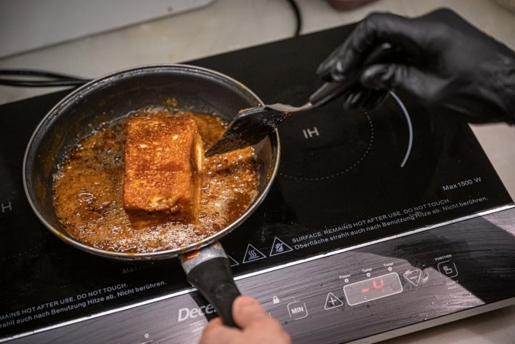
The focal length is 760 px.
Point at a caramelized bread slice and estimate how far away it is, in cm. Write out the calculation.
Pixel: (163, 167)
Endpoints: (161, 117), (165, 216)
Size in pixels = √((165 − 161)² + (216 − 117)²) = 99 px
Real size ≈ 8.4 cm
Depth = focal length × real size ÷ size in pixels = 760 × 8.4 ÷ 99 = 64.5 cm
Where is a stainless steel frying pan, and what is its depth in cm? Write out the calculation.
Pixel: (121, 103)
Endpoints: (66, 97), (237, 226)
Size in pixels = √((237 − 66)² + (226 − 97)²) = 214 px
Real size ≈ 19.4 cm
Depth = focal length × real size ÷ size in pixels = 760 × 19.4 ÷ 214 = 68.9 cm
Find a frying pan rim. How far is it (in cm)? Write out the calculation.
Pixel: (164, 252)
Endpoints: (22, 175), (280, 155)
Size in pixels = √((280 − 22)² + (175 − 155)²) = 259 px
Real size ≈ 21.3 cm
Depth = focal length × real size ÷ size in pixels = 760 × 21.3 ÷ 259 = 62.5 cm
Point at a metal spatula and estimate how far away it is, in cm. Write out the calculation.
Pixel: (277, 113)
Endpoints: (205, 153), (391, 49)
Size in pixels = √((391 − 205)² + (153 − 49)²) = 213 px
Real size ≈ 17.7 cm
Depth = focal length × real size ÷ size in pixels = 760 × 17.7 ÷ 213 = 63.2 cm
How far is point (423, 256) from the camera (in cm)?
63.9
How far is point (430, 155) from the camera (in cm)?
69.9
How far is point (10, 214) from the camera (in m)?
0.680
